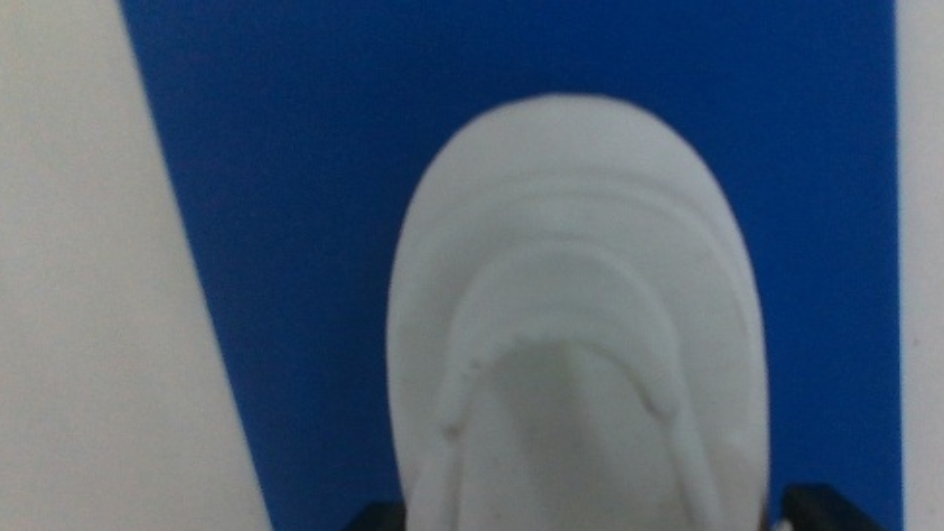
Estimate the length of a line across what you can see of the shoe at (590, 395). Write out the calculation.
True size ~ 5.9 cm
Endpoints: (390, 395), (765, 395)
Apparent size = 765 - 390 = 375 px
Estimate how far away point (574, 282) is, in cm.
12.0
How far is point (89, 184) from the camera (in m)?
0.150
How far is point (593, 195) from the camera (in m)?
0.126
